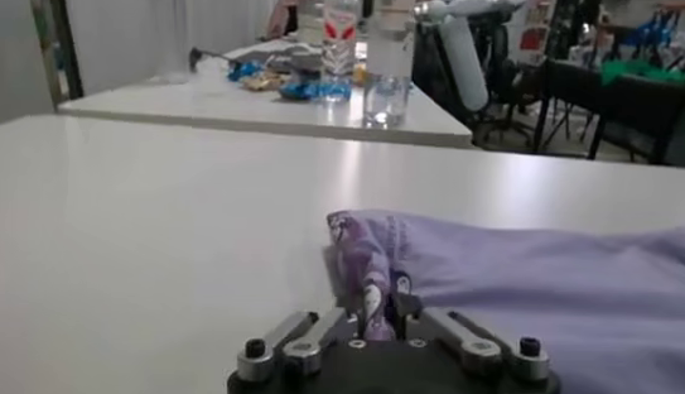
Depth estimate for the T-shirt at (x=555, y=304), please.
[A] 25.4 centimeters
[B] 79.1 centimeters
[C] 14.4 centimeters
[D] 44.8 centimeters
A
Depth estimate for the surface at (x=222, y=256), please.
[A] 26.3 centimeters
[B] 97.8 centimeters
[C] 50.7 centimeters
A
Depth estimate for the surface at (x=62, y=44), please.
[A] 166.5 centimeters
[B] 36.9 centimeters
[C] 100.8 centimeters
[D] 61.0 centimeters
A
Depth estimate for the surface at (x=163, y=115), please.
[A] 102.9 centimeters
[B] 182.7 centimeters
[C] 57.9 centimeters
C
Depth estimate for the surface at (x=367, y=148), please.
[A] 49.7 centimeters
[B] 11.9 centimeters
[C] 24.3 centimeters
A
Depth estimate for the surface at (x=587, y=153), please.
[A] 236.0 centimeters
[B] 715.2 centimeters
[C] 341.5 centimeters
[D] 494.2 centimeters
C
